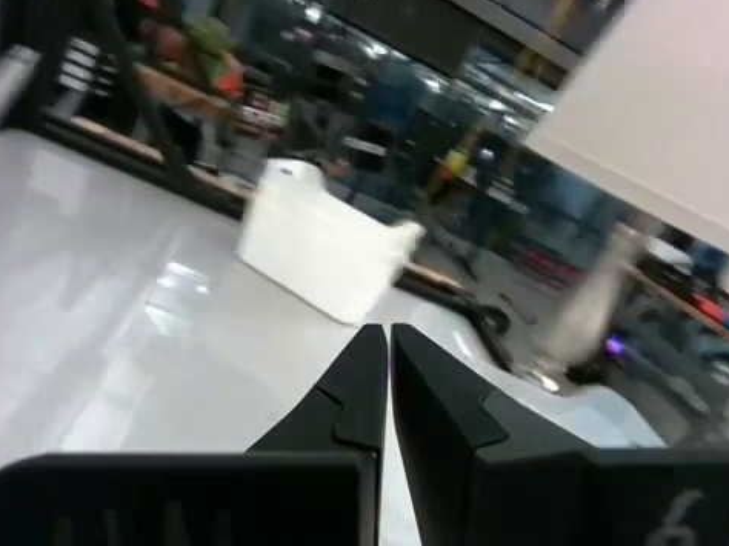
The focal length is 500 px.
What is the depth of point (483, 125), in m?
4.572
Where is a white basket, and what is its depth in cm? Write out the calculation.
Location: (322, 245)
Endpoints: (249, 200), (393, 281)
Size in pixels = sqrt((393 - 249)**2 + (281 - 200)**2) = 165 px
Real size ~ 19.8 cm
Distance from the camera = focal length * real size / size in pixels = 500 * 19.8 / 165 = 60.0 cm
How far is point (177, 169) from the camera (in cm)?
73.5
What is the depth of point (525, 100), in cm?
459.1
